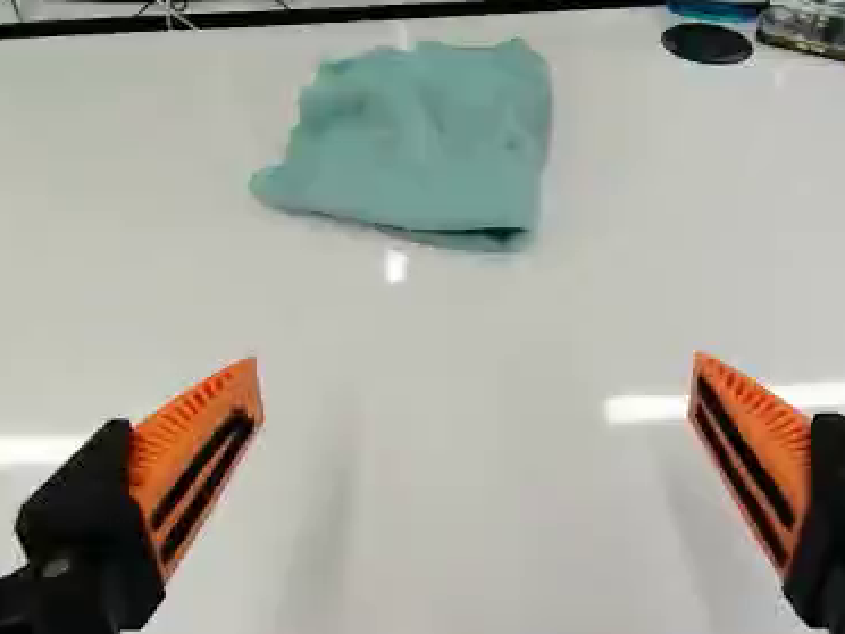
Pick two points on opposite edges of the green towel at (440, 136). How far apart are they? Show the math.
Physical size ≈ 18.9 cm
Edges: (300, 117), (546, 151)
Size in pixels = √((546 - 300)² + (151 - 117)²) = 248 px
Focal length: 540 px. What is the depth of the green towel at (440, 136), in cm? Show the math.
Depth = focal length × physical size / size in pixels = 540 × 18.9 / 248 = 41.2 cm
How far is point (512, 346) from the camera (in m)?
0.300
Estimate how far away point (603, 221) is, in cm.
37.2
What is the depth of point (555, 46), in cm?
55.5
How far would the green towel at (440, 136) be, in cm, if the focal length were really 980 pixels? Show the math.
Depth = focal length × physical size / size in pixels = 980 × 18.9 / 248 = 74.7 cm
